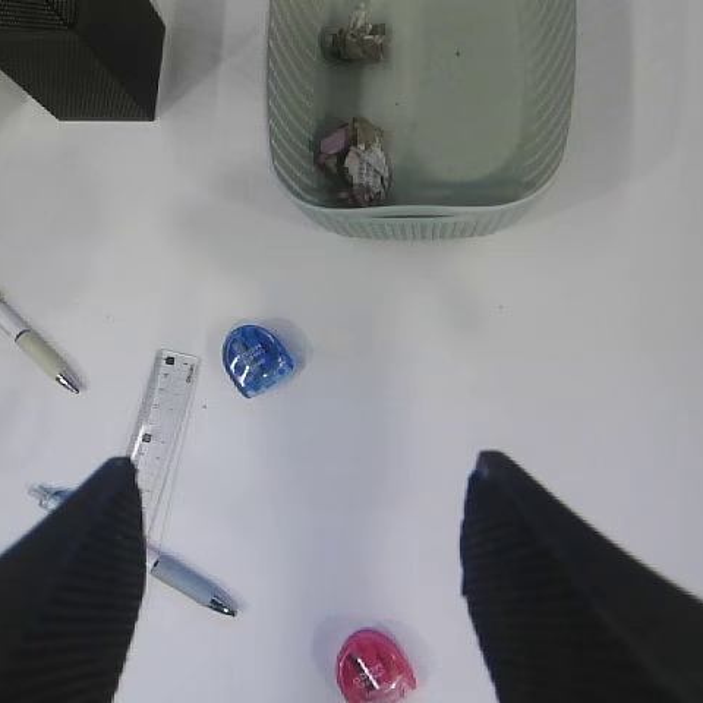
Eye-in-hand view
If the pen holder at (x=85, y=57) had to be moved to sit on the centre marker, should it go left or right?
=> Right.
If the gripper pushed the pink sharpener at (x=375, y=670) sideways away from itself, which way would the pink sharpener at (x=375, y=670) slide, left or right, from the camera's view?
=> Right.
